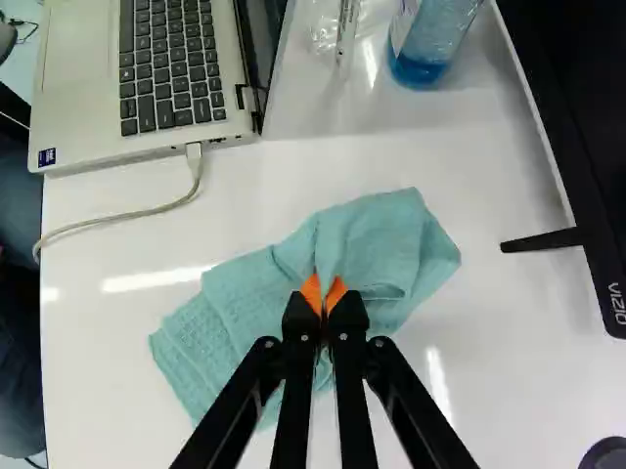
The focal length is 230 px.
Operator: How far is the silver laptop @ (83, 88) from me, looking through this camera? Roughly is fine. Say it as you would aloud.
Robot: Two hundred thirty millimetres
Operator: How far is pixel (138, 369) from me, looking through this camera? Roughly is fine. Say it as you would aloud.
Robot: Two hundred one millimetres
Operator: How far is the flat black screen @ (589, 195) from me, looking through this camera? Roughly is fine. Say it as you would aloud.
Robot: One hundred eighty-four millimetres
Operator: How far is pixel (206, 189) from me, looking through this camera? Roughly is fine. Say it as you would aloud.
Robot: Two hundred thirty-two millimetres
